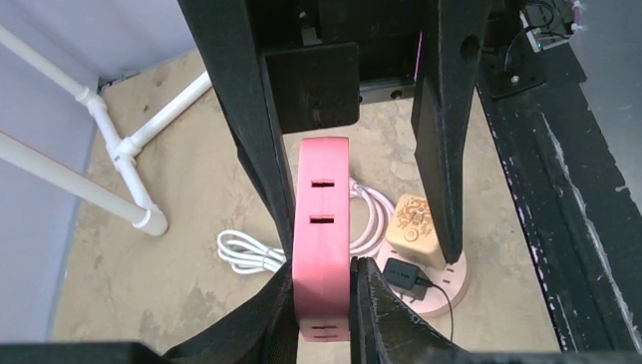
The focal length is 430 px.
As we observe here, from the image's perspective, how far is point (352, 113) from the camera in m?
0.203

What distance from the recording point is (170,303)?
2.015 ft

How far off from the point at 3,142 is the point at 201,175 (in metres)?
0.272

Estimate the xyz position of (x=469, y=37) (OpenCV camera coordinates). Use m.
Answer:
(0.052, -0.051, 0.147)

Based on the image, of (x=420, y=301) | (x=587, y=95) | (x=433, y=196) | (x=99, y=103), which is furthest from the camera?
(x=99, y=103)

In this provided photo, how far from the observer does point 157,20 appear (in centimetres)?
88.1

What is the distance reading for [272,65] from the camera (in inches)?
6.76

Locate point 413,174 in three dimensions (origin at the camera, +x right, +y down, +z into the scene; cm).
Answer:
(11.9, -1.0, 54.4)

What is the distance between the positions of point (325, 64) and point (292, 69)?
0.013 metres

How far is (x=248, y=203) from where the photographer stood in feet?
2.086

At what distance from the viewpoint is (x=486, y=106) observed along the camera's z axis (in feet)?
1.774

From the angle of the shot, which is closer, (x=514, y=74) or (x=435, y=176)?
(x=435, y=176)

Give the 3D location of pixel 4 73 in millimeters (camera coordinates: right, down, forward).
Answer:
(-546, -187, 787)

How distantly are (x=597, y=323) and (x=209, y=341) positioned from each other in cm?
43.0

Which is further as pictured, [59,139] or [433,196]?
[59,139]

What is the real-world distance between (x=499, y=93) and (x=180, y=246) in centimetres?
50.0

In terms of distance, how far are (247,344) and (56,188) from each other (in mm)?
871

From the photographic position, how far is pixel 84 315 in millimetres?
675

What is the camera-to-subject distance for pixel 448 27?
14.2 cm

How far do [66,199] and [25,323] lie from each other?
22.9cm

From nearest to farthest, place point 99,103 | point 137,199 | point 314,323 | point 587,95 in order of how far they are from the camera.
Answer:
point 314,323, point 587,95, point 137,199, point 99,103

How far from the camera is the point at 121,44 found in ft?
3.045

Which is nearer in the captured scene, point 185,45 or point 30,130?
point 30,130
